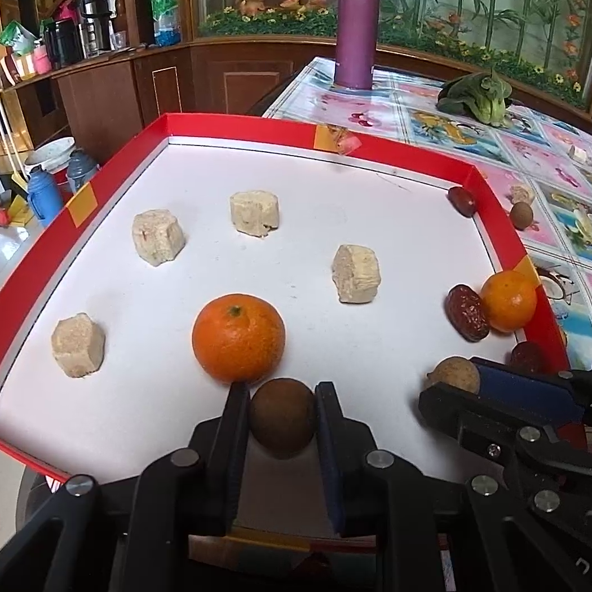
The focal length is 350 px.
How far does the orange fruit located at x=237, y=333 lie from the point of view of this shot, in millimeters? 113
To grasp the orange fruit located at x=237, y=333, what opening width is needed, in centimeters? 3
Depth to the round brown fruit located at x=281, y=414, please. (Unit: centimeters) 11
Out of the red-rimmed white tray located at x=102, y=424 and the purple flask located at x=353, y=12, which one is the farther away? purple flask
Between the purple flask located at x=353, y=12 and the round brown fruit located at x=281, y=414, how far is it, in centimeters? 54
